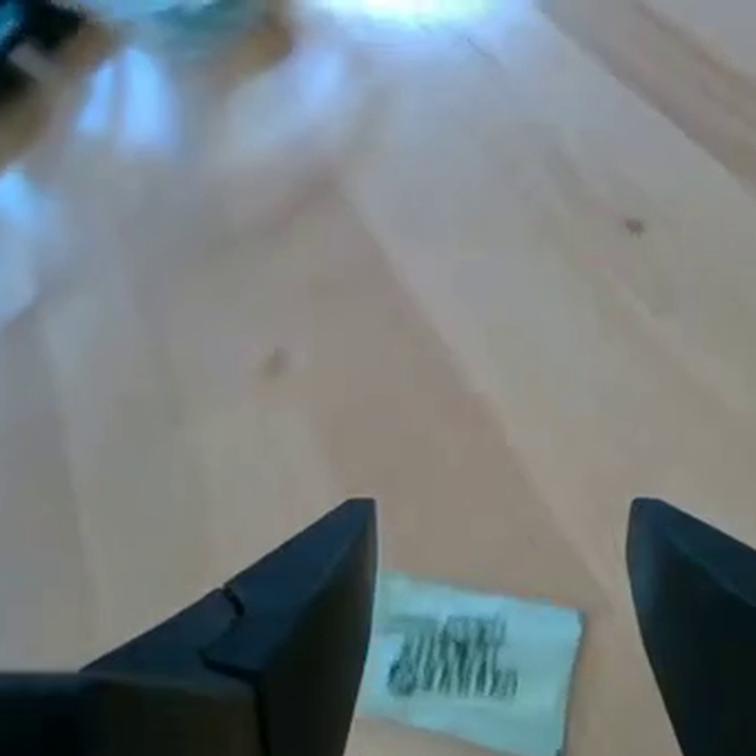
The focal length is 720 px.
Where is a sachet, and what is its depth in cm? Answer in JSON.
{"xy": [469, 665], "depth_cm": 17.8}
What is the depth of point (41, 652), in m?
0.246
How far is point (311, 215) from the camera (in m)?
0.284
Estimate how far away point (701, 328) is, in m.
0.192
